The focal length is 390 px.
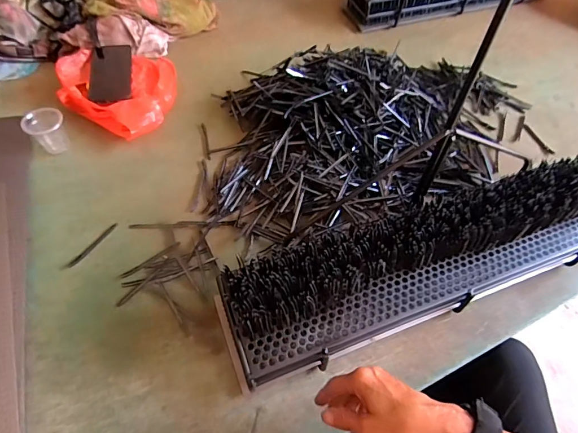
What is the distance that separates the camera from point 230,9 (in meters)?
1.014

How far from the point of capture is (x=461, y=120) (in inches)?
30.79

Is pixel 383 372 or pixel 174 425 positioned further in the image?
pixel 174 425

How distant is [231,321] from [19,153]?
1.793 feet

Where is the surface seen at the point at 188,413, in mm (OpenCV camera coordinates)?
(-122, 242, 481)

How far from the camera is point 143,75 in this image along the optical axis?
786 mm

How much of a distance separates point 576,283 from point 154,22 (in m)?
0.970

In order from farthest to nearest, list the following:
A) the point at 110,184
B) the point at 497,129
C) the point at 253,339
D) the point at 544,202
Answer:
the point at 497,129 → the point at 110,184 → the point at 544,202 → the point at 253,339

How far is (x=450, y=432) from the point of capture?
33.0 cm

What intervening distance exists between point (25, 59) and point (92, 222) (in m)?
0.496

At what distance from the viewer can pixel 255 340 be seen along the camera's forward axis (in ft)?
1.545

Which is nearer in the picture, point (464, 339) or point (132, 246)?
point (464, 339)

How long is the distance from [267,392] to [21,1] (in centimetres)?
99.9

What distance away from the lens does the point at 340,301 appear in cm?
49.4

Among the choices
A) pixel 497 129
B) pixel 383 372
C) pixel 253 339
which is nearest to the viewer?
pixel 383 372

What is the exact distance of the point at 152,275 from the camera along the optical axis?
0.591 m

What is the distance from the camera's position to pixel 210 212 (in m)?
0.655

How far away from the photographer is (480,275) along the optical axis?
519 mm

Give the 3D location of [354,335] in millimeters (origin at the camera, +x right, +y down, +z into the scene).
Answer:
(81, 145, 473)

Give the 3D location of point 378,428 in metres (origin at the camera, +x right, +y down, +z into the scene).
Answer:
(0.081, 0.192, 0.350)

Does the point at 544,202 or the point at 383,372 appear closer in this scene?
the point at 383,372

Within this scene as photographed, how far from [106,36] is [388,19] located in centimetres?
65.5

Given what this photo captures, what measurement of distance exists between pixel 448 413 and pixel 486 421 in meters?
0.031
